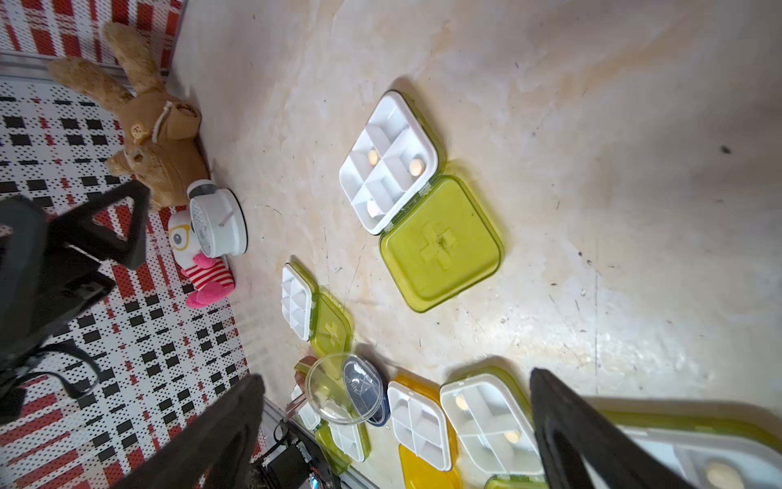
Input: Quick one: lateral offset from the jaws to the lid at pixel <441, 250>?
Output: right 0.035 metres
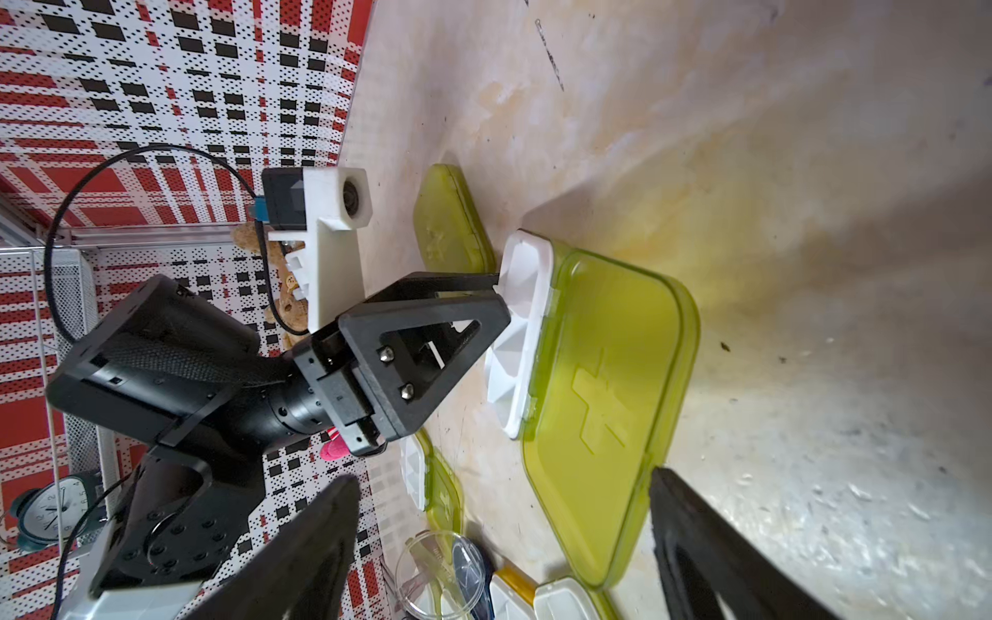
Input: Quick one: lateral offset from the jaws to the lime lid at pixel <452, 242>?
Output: left 0.035 metres
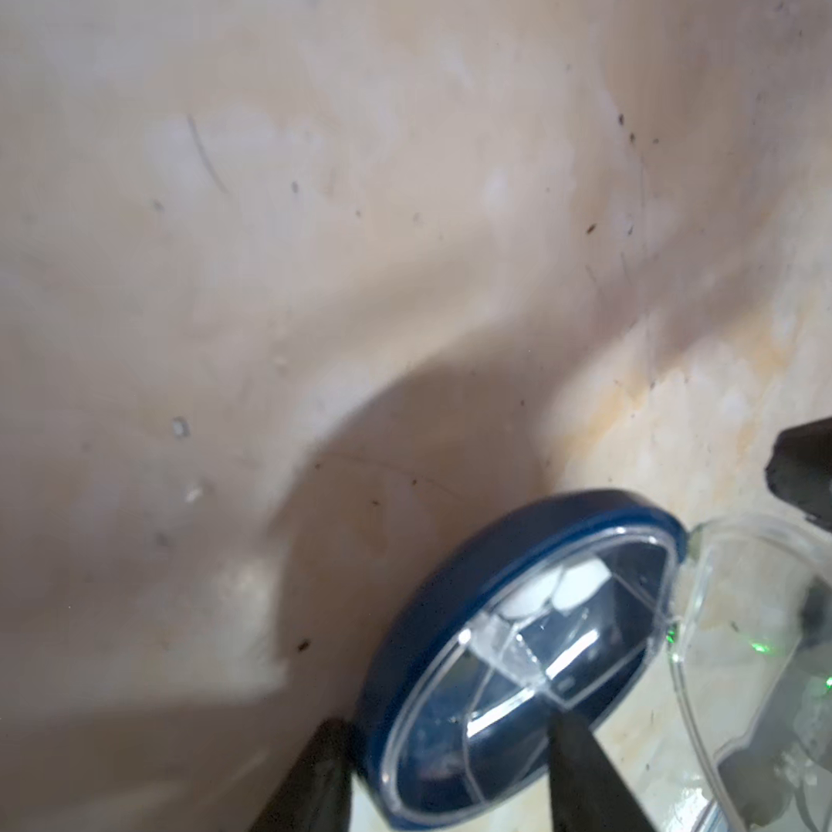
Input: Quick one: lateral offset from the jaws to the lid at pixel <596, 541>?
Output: right 0.026 metres
